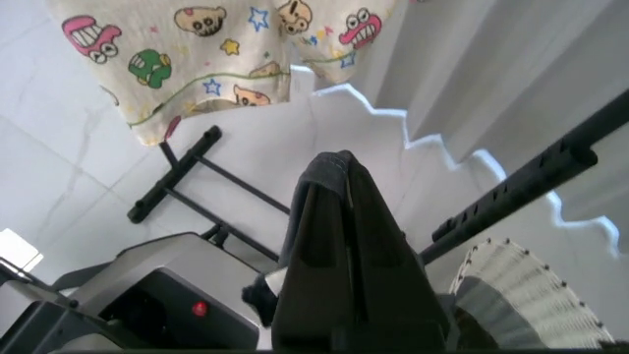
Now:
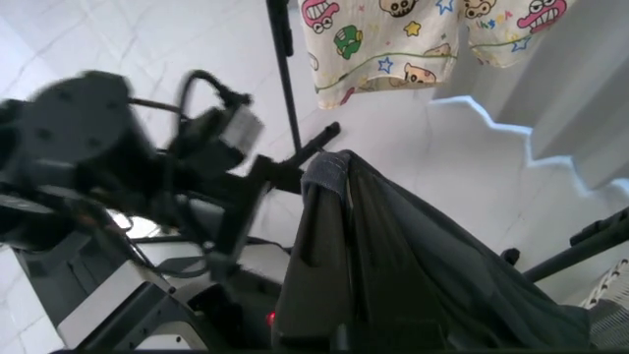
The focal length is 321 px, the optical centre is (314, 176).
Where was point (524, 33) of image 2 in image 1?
[348, 50]
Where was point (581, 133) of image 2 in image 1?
[444, 113]
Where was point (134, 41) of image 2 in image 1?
out of view
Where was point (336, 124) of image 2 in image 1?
[216, 128]
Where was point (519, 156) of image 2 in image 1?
[398, 139]
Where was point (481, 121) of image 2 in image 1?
[362, 108]
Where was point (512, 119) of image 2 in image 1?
[388, 103]
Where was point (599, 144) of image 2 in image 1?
[459, 122]
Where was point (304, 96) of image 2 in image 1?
hidden
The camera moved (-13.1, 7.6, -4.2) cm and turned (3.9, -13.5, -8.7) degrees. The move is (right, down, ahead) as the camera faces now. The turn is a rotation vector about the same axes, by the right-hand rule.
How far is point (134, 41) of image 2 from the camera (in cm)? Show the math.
In image 1: out of view, so can't triangulate
Depth by eye ~ 153.9 cm
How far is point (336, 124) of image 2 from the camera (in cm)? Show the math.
In image 1: (216, 128)
Lens distortion: small
Corrected for the turn = (216, 128) rotated by (-3.9, 13.5, 8.7) degrees = (301, 144)
Disparity in x = 301 - 336 = -35 px
Pixels from centre = 301 - 314 = -13 px
Depth = (focal length * move right - pixels from centre * move ahead) / disparity = (321 * (-13.1) - (-13) * (-4.2)) / (-35) = (-4205.1 - 54.6) / (-35) = -4259.7 / (-35) = 121.7 cm
